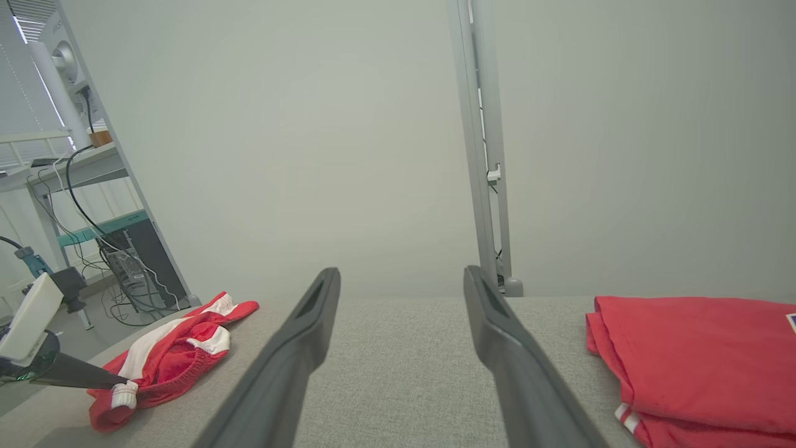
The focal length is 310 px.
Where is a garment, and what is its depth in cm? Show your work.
Pixel: (181, 349)
Endpoints: (89, 408), (258, 307)
Size in pixels = √((258 − 89)² + (408 − 307)²) = 197 px
Real size ≈ 25.2 cm
Depth = focal length × real size ÷ size in pixels = 310 × 25.2 ÷ 197 = 39.7 cm
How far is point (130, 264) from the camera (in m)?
1.503
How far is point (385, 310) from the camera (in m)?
0.444
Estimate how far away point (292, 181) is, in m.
0.776
